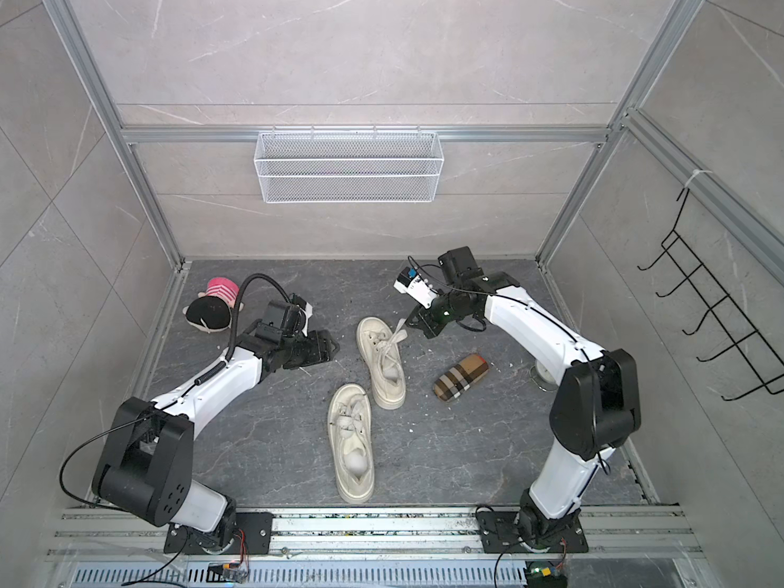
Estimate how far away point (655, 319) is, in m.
0.860
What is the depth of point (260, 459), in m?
0.847
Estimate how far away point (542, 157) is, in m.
1.006
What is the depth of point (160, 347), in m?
1.046
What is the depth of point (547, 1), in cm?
75.0
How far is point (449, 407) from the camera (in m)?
0.921
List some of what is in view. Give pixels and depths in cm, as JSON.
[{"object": "black wire hook rack", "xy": [775, 377], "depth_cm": 59.3}, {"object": "white wire mesh basket", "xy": [284, 174], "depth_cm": 95.6}]
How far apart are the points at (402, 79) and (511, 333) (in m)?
0.600
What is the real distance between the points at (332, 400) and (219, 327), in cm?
36.0
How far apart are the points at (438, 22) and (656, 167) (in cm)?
56.3
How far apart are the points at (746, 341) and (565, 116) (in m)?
0.592
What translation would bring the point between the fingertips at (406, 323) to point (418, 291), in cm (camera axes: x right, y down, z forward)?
1.2, -7.5, -8.3
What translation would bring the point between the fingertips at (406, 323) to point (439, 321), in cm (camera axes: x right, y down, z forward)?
5.4, -1.1, -9.8
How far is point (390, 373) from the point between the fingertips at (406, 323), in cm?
13.0
